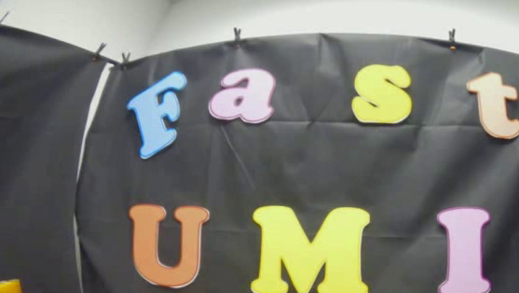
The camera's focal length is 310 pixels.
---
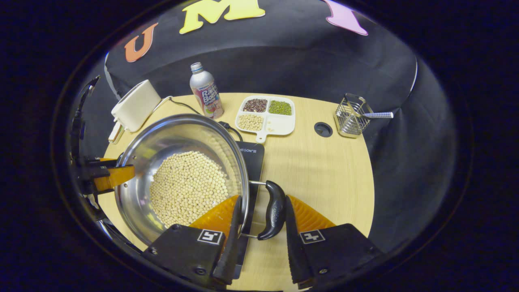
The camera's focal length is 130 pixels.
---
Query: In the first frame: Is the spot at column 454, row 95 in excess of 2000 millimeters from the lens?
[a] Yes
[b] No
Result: [b]
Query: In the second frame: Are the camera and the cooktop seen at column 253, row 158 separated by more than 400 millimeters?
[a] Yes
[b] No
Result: [b]
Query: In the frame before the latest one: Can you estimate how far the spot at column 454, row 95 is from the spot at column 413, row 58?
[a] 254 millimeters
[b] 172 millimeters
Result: [a]
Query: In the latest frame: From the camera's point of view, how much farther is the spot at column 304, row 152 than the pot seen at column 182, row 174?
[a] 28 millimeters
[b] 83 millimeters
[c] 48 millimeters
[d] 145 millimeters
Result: [b]
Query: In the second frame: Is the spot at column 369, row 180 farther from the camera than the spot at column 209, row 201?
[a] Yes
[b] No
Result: [a]
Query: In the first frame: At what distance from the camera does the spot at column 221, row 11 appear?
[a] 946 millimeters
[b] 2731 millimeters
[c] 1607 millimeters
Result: [c]
